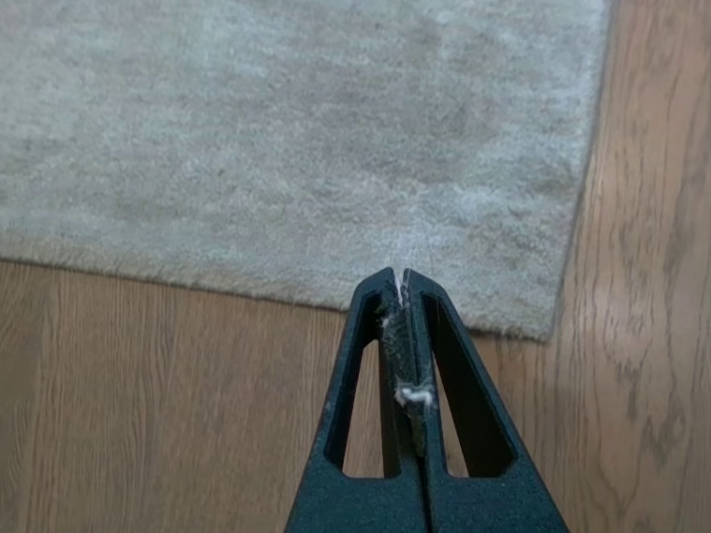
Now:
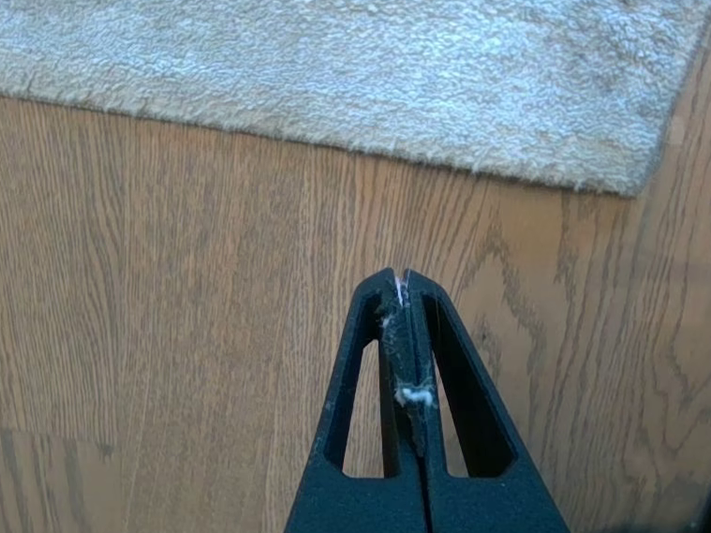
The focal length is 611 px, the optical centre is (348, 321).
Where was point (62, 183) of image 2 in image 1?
[128, 335]
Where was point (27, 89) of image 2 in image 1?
[116, 268]
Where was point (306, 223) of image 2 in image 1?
[308, 365]
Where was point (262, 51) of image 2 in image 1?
[282, 244]
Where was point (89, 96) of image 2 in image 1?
[159, 273]
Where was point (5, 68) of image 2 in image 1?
[104, 254]
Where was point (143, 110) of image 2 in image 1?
[196, 282]
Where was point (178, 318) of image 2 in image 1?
[202, 443]
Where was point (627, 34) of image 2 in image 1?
[521, 232]
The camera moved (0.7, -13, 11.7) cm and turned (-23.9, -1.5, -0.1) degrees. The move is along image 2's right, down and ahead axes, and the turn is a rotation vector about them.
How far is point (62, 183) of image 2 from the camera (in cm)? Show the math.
Match in image 1: (128, 335)
Lens distortion: small
With the camera's turn undone = (128, 335) rotated by (23.9, 1.5, 0.1) degrees = (129, 68)
Shift in y = 68 - 183 = -115 px
Pixels from centre = 68 - 321 = -253 px
Depth = (focal length × move down - pixels from centre × move ahead) / shift = (611 × (-13) - (-253) × 11.7) / (-115) = (-7943 - (-2960.1)) / (-115) = -4982.9 / (-115) = 43.3 cm
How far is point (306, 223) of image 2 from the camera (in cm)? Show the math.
Match in image 1: (308, 365)
Lens distortion: small
With the camera's turn undone = (308, 365) rotated by (23.9, 1.5, 0.1) degrees = (323, 101)
Shift in y = 101 - 223 = -122 px
Pixels from centre = 101 - 321 = -220 px
Depth = (focal length × move down - pixels from centre × move ahead) / shift = (611 × (-13) - (-220) × 11.7) / (-122) = (-7943 - (-2574)) / (-122) = -5369 / (-122) = 44.0 cm
